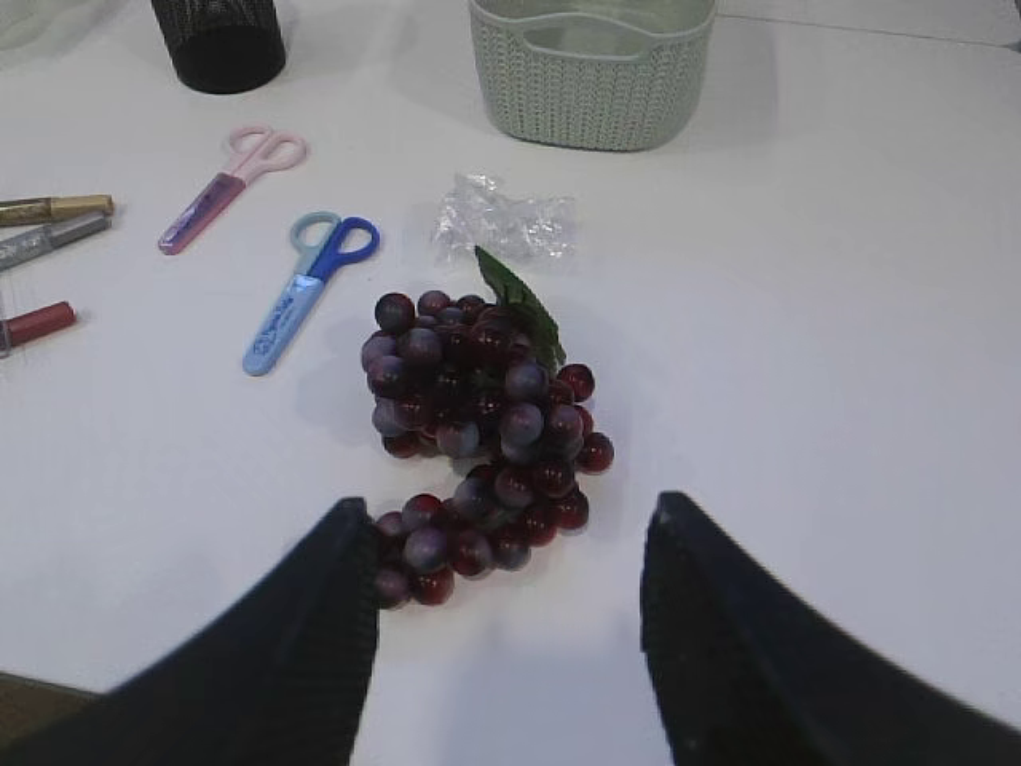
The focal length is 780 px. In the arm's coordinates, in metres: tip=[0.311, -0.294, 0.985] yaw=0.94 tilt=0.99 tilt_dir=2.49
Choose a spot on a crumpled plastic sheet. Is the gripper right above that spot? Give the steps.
Crumpled plastic sheet: pixel (506, 219)
Going straight down, the gripper lands at: (478, 724)
Gap right in the image ≈ 0.016 m
Gap up in the image ≈ 0.289 m
Image right, in the arm's axes = (cos(yaw), sin(yaw)) = (cos(0.94), sin(0.94)) = (0.590, 0.808)
Image up, in the arm's axes = (-sin(yaw), cos(yaw)) = (-0.808, 0.590)
Move = gap right · image right + gap up · image up = 0.016 · (0.590, 0.808) + 0.289 · (-0.808, 0.590) = (-0.224, 0.183) m
New position = tip + move = (0.311, -0.294) + (-0.224, 0.183) = (0.087, -0.111) m
Length of the move = √((-0.224)² + 0.183²) = 0.289 m
Lined up (within 0.02 m)? 0.289 ≥ 0.02, so no
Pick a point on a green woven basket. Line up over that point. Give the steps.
Green woven basket: pixel (592, 63)
Going straight down, the gripper lands at: (478, 724)
Gap right in the image ≈ 0.065 m
Gap up in the image ≈ 0.347 m
Image right, in the arm's axes = (cos(yaw), sin(yaw)) = (cos(0.94), sin(0.94)) = (0.590, 0.808)
Image up, in the arm's axes = (-sin(yaw), cos(yaw)) = (-0.808, 0.590)
Move = gap right · image right + gap up · image up = 0.065 · (0.590, 0.808) + 0.347 · (-0.808, 0.590) = (-0.242, 0.257) m
New position = tip + move = (0.311, -0.294) + (-0.242, 0.257) = (0.069, -0.037) m
Length of the move = √((-0.242)² + 0.257²) = 0.353 m
Lined up before moving (within 0.02 m)? 0.353 ≥ 0.02, so no
